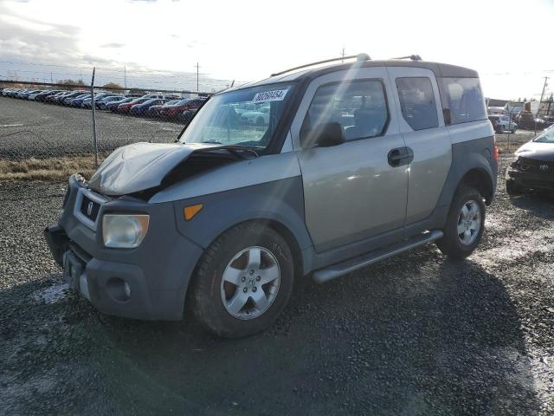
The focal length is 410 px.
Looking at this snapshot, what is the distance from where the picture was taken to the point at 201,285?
105 inches

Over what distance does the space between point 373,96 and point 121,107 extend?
34.9m

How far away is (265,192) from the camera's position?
293 cm

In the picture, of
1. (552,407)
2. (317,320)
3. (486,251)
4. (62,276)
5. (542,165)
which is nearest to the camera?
(552,407)

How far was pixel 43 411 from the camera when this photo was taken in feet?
7.36

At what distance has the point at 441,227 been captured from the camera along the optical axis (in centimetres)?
433

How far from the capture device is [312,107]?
326cm

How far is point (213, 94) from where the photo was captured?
443cm

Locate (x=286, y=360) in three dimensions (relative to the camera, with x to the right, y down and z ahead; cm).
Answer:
(7, 101, 273)

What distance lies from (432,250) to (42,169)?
796 centimetres

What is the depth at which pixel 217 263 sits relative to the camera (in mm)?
2703

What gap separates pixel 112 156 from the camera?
11.7 feet

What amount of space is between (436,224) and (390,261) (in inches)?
24.8

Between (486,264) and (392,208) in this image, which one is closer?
(392,208)

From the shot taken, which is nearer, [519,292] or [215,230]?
[215,230]

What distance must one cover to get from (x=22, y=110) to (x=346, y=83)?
118ft

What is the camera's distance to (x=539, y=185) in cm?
741

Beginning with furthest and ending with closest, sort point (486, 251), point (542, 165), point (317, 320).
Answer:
point (542, 165) → point (486, 251) → point (317, 320)

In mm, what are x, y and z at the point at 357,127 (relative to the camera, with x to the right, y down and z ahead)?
(678, -678, 3508)

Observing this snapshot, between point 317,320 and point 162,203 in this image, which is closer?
point 162,203

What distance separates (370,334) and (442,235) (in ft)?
5.53

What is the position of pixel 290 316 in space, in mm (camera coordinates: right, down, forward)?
(107, 868, 3309)

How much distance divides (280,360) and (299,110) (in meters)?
1.81
